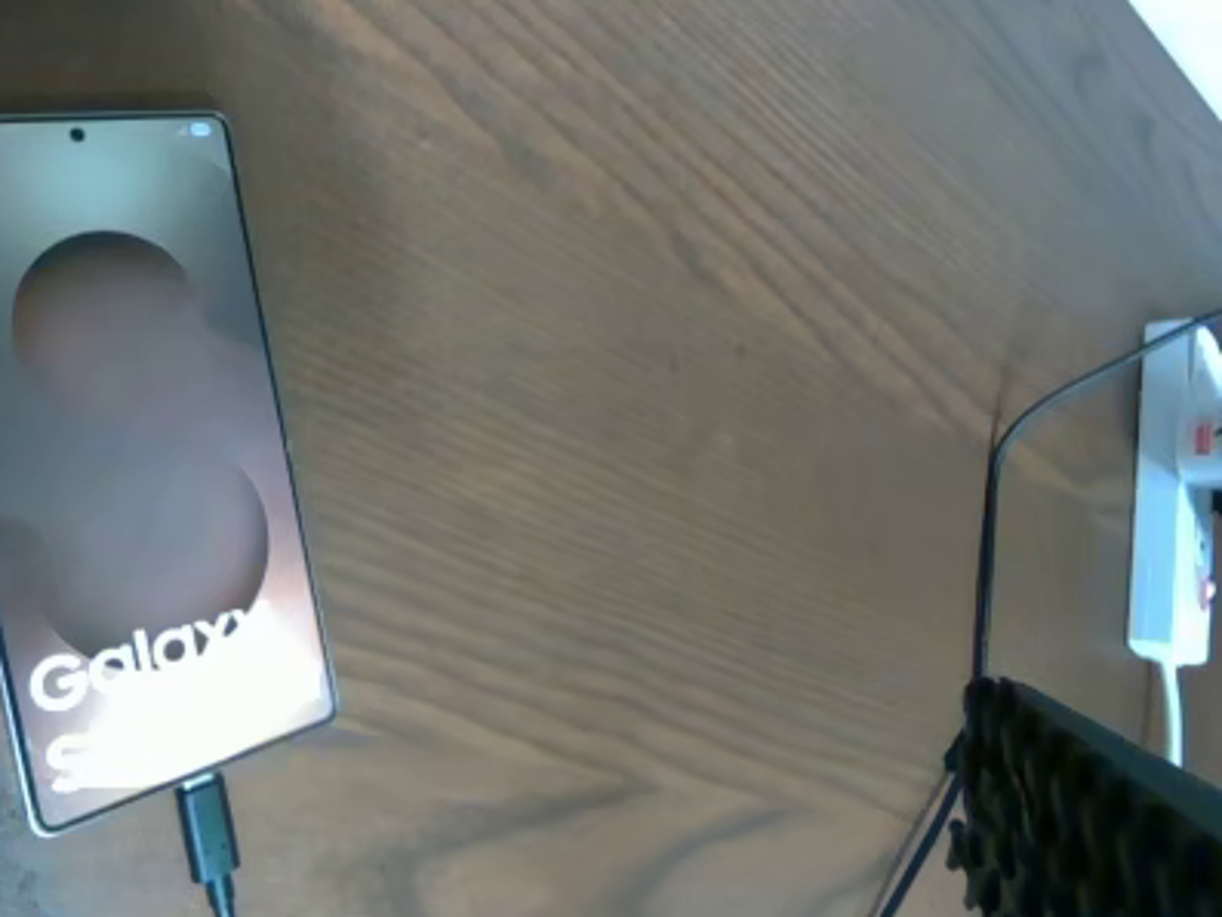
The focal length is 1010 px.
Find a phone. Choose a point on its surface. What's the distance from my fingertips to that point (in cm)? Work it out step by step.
Where the fingertips would meet: at (480, 734), depth ~ 9.5 cm
Phone: at (75, 210), depth ~ 23.3 cm
Forward = object depth - fingertip depth = 23.3 - 9.5 = 13.8 cm
Right of the fingertips ~ -9.6 cm
Down from the fingertips ~ -7.3 cm
Straight-line distance = sqrt(forward**2 + right**2 + down**2) = sqrt(13.8**2 + (-9.6)**2 + (-7.3)**2) = 18.3 cm
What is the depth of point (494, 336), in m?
0.317
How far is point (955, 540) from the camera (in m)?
0.473
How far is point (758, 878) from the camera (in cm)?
37.3
